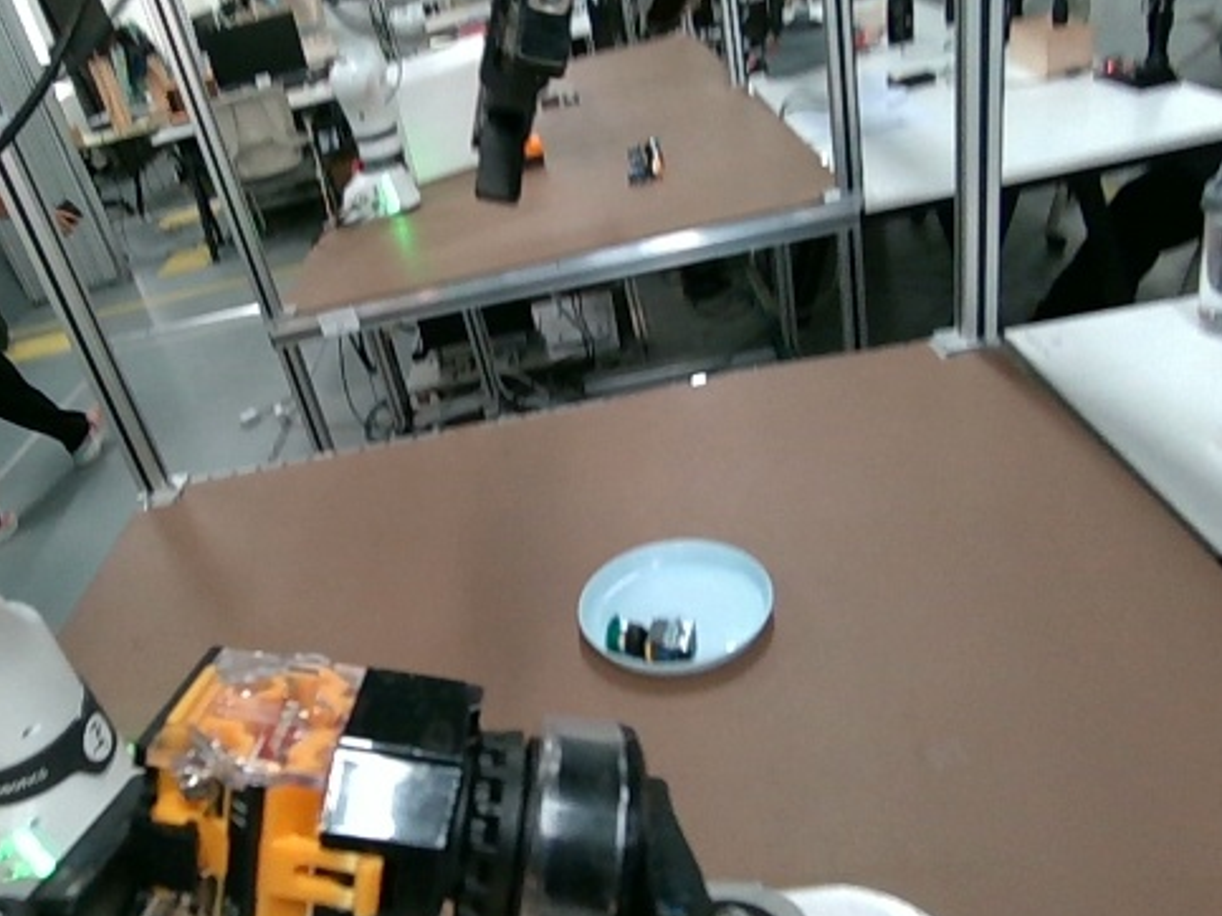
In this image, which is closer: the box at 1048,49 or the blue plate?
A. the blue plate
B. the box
A. the blue plate
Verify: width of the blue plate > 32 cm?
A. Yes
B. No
B. No
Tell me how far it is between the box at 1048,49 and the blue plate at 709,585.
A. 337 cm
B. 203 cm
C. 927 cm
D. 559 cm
B. 203 cm
